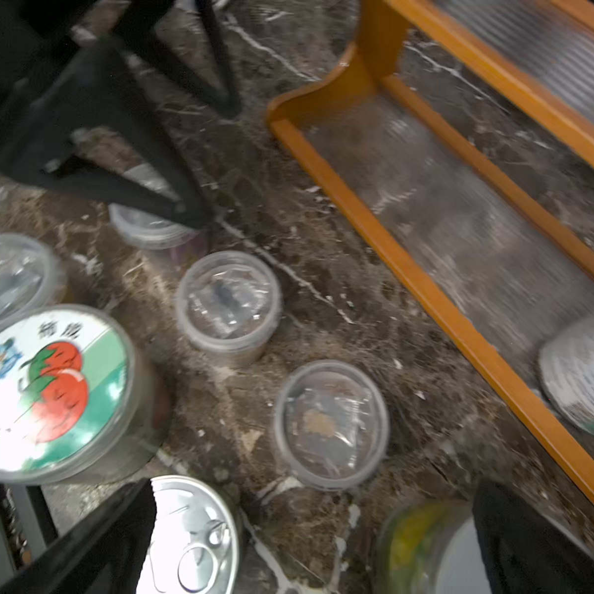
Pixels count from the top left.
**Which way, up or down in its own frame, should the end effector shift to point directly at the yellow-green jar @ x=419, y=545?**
down

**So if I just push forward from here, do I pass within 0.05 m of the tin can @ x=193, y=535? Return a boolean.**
false

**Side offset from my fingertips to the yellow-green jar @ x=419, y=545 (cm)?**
5.5 cm to the right

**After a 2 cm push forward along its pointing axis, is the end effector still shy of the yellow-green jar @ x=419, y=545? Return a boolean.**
true

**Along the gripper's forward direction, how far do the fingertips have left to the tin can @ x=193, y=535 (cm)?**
3.9 cm

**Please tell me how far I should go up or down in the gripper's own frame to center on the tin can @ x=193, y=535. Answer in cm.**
8.5 cm down

